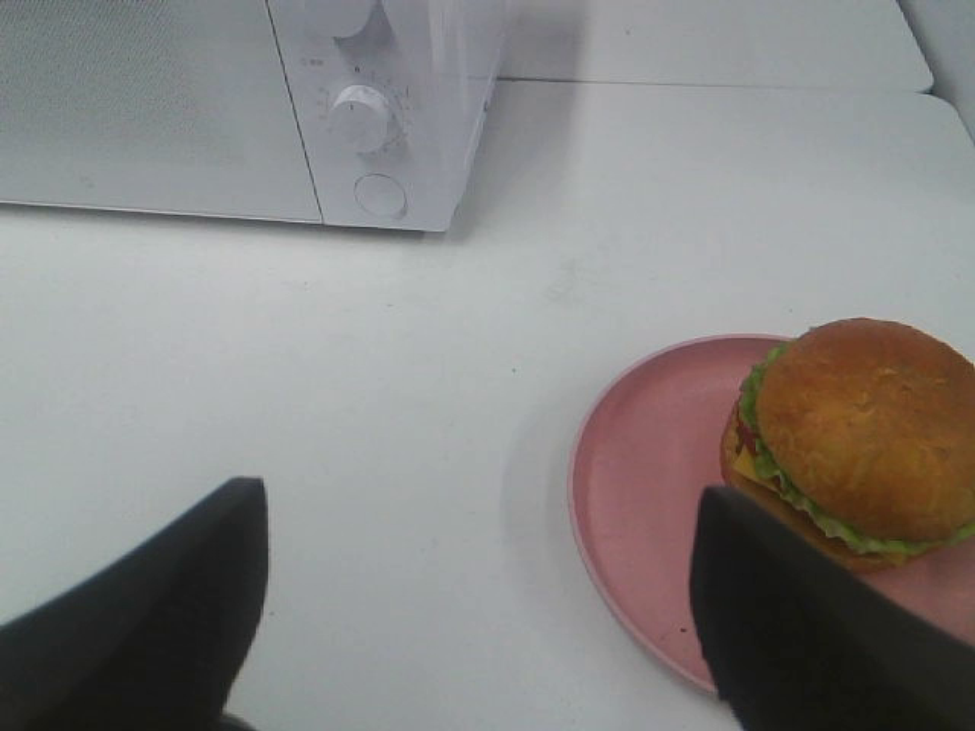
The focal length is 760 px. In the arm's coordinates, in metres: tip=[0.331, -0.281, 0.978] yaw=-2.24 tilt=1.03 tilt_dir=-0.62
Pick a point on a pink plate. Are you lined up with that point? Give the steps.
Pink plate: pixel (648, 488)
Going straight down, the gripper lands: below the picture
Error right in the picture ≈ 0.071 m
Error up in the picture ≈ 0.131 m
Picture right, in the arm's axes = (cos(yaw), sin(yaw)) = (cos(-2.24), sin(-2.24)) = (-0.620, -0.784)
Picture up, in the arm's axes = (-sin(yaw), cos(yaw)) = (0.784, -0.620)
Move = error right × picture right + error up × picture up = 0.071 × (-0.620, -0.784) + 0.131 × (0.784, -0.620) = (0.059, -0.137) m
Target = tip + move = (0.331, -0.281) + (0.059, -0.137) = (0.390, -0.418) m
Distance to move = √(0.059² + (-0.137)²) = 0.149 m
Lined up (within 0.02 m)? 0.149 ≥ 0.02, so no
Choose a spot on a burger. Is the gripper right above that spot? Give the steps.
Burger: pixel (861, 434)
Going straight down, the gripper lands: below the picture
Error right in the picture ≈ 0.140 m
Error up in the picture ≈ 0.105 m
Picture right, in the arm's axes = (cos(yaw), sin(yaw)) = (cos(-2.24), sin(-2.24)) = (-0.620, -0.784)
Picture up, in the arm's axes = (-sin(yaw), cos(yaw)) = (0.784, -0.620)
Move = error right × picture right + error up × picture up = 0.140 × (-0.620, -0.784) + 0.105 × (0.784, -0.620) = (-0.004, -0.175) m
Target = tip + move = (0.331, -0.281) + (-0.004, -0.175) = (0.327, -0.456) m
Distance to move = √((-0.004)² + (-0.175)²) = 0.175 m
Lined up (within 0.02 m)? 0.175 ≥ 0.02, so no
